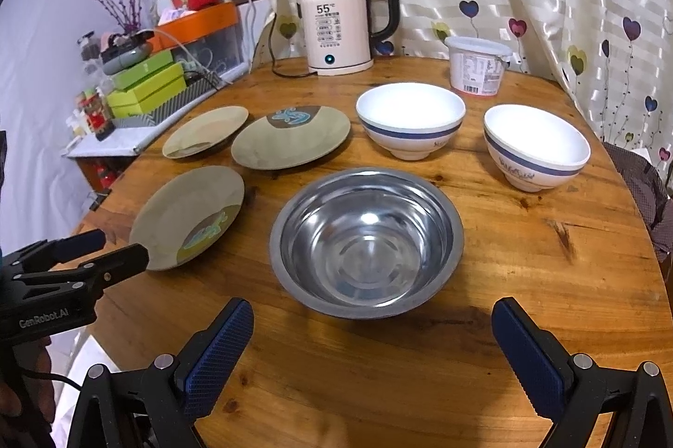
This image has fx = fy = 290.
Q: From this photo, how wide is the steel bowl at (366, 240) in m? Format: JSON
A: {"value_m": 0.128}
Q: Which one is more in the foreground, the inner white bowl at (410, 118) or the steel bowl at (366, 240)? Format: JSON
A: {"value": "steel bowl"}
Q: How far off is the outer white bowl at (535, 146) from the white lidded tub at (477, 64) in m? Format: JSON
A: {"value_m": 0.205}
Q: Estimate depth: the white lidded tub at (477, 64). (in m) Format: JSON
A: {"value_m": 0.385}
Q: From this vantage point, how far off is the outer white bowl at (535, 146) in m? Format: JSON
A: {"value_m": 0.266}
